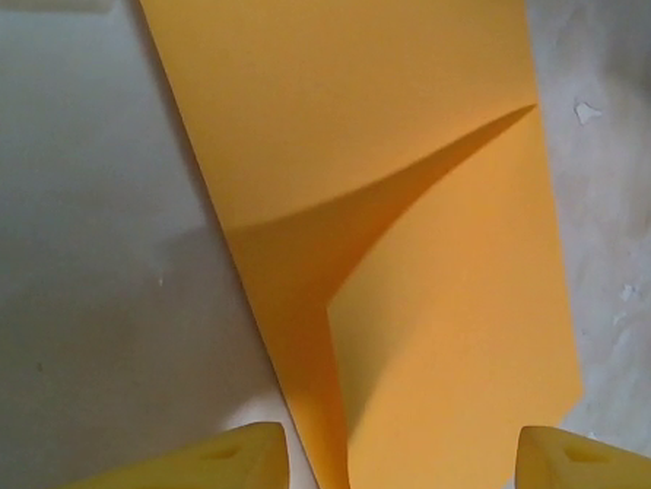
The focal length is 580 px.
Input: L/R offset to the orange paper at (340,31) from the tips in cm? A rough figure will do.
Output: 1 cm left, approximately.
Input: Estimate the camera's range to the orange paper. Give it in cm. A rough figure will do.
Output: Estimated at 11 cm.
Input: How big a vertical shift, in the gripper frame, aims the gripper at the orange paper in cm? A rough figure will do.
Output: Go 6 cm up.
